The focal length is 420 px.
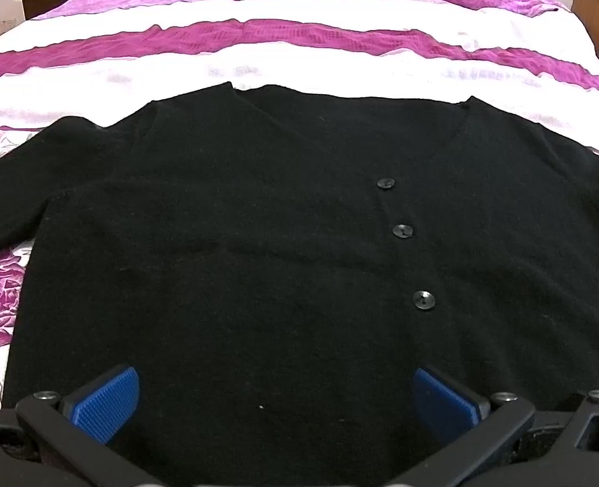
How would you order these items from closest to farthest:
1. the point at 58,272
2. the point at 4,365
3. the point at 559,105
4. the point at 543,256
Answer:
the point at 4,365 < the point at 58,272 < the point at 543,256 < the point at 559,105

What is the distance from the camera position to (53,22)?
2.617ft

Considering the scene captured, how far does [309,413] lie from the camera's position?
167 mm

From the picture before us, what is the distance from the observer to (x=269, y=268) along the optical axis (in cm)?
22.2

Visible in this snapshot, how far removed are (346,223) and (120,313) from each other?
0.455 ft

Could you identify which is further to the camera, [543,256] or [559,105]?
[559,105]

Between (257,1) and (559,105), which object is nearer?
(559,105)

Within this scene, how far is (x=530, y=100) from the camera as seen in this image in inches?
17.07

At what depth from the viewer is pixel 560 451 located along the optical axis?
6.4 cm

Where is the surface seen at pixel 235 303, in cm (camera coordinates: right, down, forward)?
(-3.1, 2.9, 20.4)

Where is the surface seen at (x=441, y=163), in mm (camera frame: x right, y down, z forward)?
(112, -64, 320)

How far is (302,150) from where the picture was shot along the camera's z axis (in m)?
0.32

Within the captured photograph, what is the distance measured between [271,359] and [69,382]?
9.5 centimetres

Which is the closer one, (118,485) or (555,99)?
(118,485)

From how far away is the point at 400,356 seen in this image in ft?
0.61

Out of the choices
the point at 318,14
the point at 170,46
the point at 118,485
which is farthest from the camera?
the point at 318,14

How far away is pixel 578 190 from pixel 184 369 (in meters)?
0.34

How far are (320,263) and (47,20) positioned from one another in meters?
1.05

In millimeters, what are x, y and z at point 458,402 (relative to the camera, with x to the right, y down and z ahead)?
(43, 41, 102)

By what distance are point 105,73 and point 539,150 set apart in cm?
47.2

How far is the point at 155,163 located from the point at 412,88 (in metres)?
0.28

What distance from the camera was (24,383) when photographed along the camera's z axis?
0.16 m

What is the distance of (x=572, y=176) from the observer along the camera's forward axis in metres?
0.32
